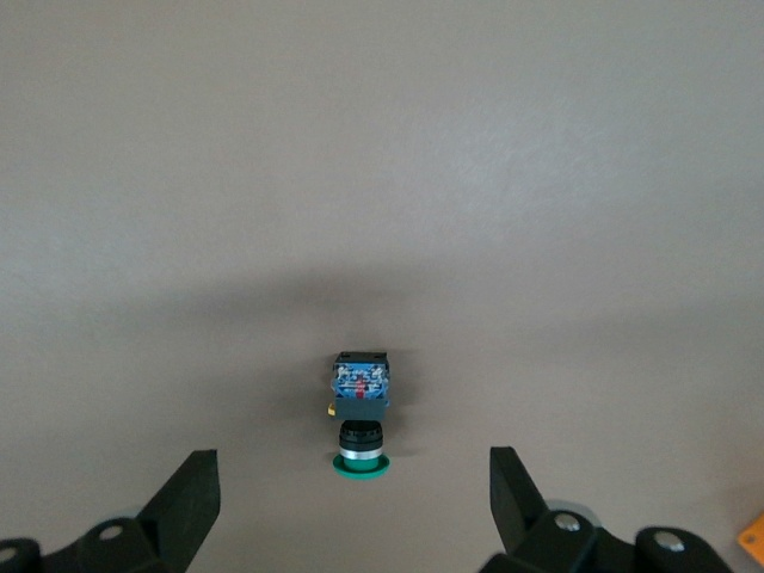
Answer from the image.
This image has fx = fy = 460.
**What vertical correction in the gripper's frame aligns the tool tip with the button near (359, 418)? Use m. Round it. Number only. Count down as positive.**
0.04

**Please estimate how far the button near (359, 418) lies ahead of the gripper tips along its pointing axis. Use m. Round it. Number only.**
0.13

